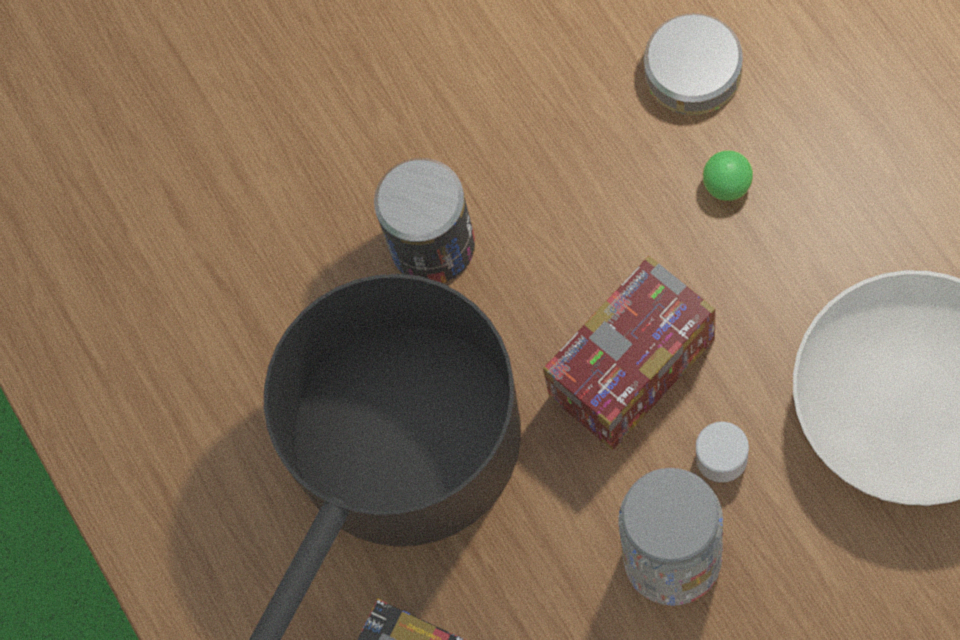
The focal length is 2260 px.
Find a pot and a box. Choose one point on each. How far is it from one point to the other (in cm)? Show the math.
Pot: pixel (388, 420), depth ≈ 189.4 cm
Box: pixel (630, 352), depth ≈ 181.8 cm
Offset across the image ≈ 20.6 cm
Depth offset = 189.4 - 181.8 = 7.6 cm
Straight-line distance = √(offset across the image² + depth offset²) = √(20.6² + 7.6²) = 22.0 cm
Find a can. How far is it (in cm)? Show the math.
Position in the image: (693, 64)
Opposite edges: (693, 13), (693, 114)
Size in pixels = 114 - 13 = 101 px
Physical size ≈ 8.9 cm
Depth = focal length × physical size / size in pixels = 2260 × 8.9 / 101 = 199.1 cm
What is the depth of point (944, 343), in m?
1.87
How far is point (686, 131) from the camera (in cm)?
196.2
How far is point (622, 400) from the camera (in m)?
1.80
